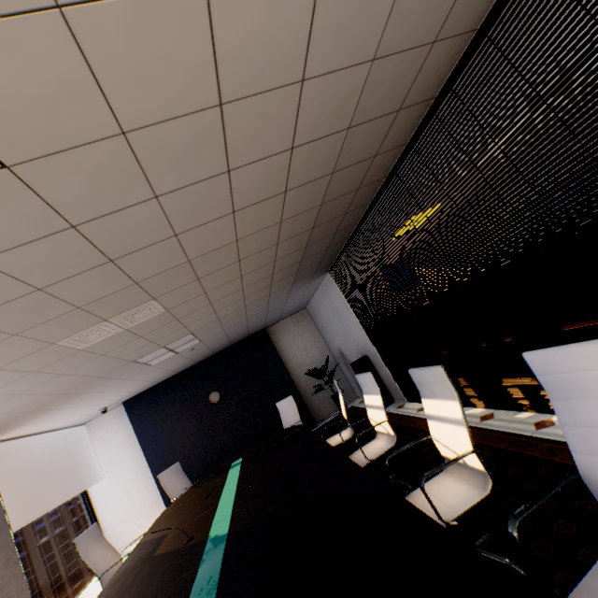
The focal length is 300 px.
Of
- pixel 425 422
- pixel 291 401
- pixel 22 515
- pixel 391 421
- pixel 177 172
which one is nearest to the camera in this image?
pixel 177 172

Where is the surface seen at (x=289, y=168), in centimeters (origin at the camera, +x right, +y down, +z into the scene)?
(-8, -103, 237)

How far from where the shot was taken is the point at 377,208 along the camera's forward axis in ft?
12.9

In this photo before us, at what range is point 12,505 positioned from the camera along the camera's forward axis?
5047 centimetres

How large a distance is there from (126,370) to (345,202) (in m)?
4.51

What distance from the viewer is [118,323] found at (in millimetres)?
3281

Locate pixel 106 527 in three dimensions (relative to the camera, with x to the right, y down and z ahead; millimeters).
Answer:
(-4447, 5265, 6891)

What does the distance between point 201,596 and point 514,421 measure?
3236 mm

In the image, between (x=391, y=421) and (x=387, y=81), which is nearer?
(x=387, y=81)

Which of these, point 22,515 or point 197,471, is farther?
point 22,515

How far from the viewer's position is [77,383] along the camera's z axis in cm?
439

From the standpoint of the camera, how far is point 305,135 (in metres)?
2.12

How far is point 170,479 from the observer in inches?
220

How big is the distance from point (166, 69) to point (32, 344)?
276 centimetres

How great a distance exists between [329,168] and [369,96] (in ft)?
2.19

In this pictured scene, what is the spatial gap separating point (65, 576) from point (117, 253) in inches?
3096

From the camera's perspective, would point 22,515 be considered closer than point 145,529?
No

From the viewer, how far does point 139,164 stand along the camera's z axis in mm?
1635

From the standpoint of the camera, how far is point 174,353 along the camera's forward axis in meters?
5.78

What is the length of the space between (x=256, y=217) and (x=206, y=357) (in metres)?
6.04

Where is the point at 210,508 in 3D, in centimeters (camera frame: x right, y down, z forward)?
(-99, 236, 336)

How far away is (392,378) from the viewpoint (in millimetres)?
5855

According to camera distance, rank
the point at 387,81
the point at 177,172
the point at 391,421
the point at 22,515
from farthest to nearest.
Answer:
the point at 22,515, the point at 391,421, the point at 387,81, the point at 177,172
